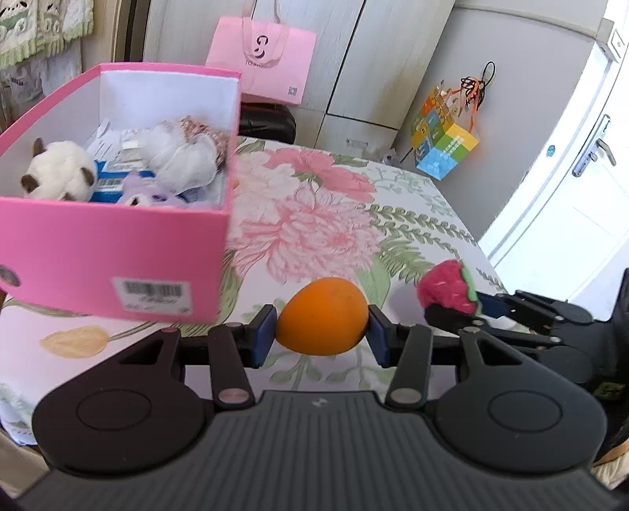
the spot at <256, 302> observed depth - 23 cm.
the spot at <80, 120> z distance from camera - 24 cm.
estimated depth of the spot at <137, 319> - 17 cm.
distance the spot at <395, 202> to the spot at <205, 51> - 81 cm.
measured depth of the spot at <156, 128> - 23 cm.
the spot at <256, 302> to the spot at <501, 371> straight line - 19 cm.
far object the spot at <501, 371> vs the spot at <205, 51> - The spot at <205, 51>.
